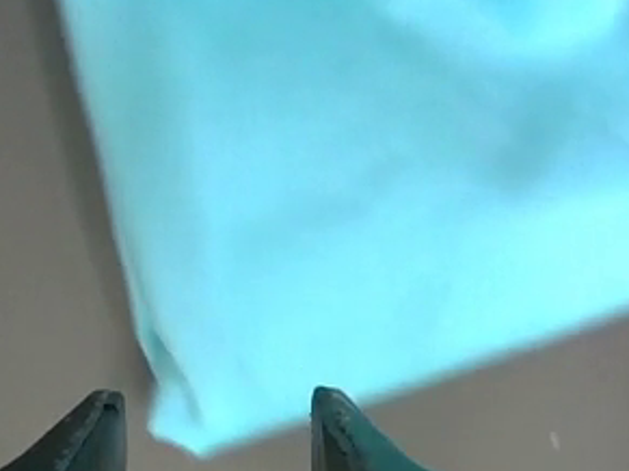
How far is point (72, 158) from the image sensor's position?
0.231 m

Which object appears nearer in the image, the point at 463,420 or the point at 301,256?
the point at 301,256

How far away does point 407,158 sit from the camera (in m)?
0.241

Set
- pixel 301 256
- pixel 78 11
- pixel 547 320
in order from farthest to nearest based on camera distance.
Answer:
pixel 547 320 → pixel 301 256 → pixel 78 11

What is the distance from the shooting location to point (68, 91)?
227 millimetres

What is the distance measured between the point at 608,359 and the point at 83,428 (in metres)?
0.264

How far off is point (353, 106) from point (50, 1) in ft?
0.279

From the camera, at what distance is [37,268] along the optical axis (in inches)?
9.21

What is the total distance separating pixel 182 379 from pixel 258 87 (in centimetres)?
8.4

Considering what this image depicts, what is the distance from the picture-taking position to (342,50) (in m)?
0.232

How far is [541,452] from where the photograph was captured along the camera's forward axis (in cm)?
33.3

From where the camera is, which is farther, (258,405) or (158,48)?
(258,405)

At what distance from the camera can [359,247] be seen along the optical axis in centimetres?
23.9

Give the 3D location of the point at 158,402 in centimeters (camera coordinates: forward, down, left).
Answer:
(24.1, 4.9, 4.6)

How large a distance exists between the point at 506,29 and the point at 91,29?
0.117 meters

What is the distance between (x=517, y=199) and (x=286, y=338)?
78 mm

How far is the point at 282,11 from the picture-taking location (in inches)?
8.87

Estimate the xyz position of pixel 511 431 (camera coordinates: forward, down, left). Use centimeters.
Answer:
(32.4, 7.4, -7.3)

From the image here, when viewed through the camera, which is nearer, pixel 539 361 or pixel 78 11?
pixel 78 11

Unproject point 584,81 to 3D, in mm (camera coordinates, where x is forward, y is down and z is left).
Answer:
(265, -45, -79)

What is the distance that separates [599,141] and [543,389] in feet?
0.342

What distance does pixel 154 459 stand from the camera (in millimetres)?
263

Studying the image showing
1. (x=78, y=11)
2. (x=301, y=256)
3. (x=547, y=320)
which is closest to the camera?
(x=78, y=11)
